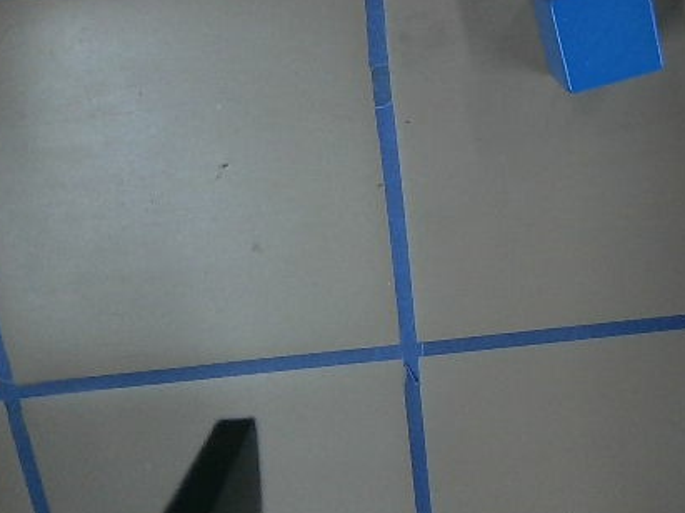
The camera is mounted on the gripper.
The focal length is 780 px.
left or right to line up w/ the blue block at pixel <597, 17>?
right

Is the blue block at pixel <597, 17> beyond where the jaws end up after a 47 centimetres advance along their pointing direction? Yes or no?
No

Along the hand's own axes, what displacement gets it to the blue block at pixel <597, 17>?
Right: 6.8 centimetres; up: 9.8 centimetres; forward: 22.8 centimetres

